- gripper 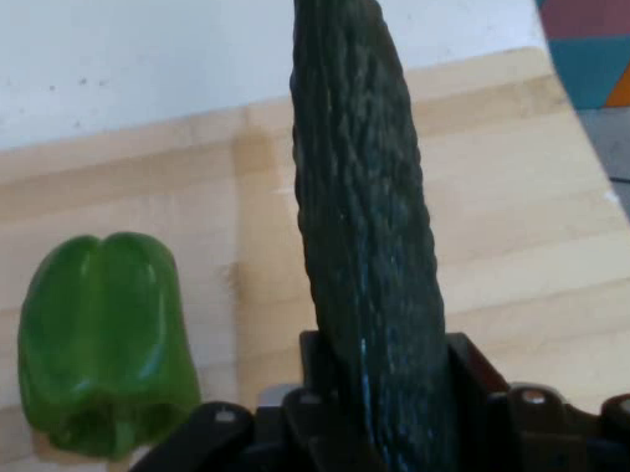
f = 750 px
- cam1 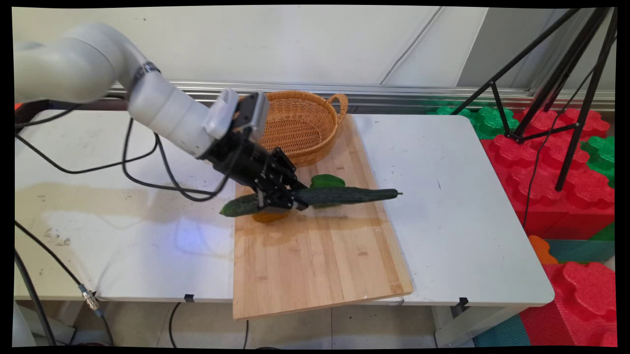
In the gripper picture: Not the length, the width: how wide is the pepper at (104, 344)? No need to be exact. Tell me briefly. 0.06m, roughly.
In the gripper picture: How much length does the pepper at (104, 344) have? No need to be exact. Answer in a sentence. It comes to about 0.09m.
